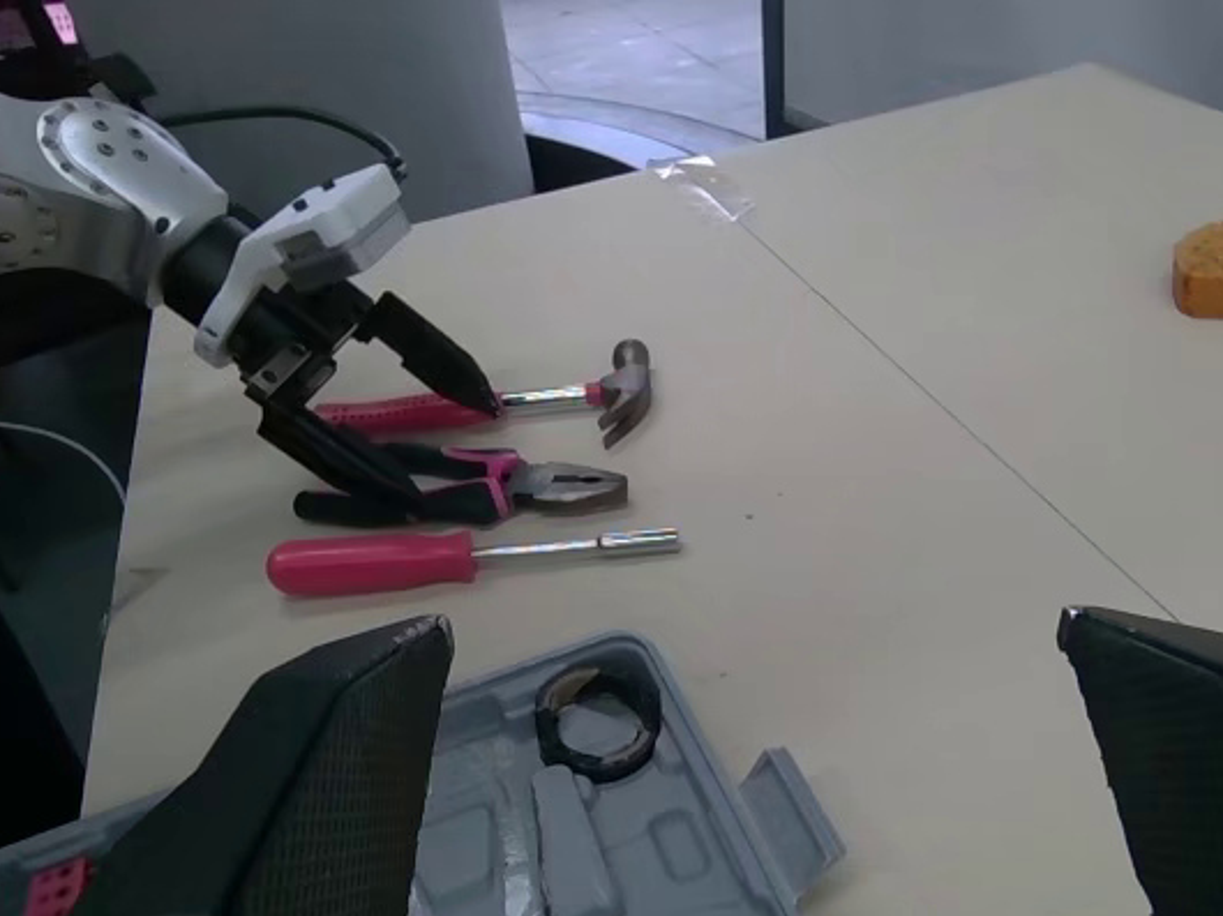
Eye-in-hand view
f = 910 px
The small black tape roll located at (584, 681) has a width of 43 mm.
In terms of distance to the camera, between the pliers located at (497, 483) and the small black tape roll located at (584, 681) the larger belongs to the pliers.
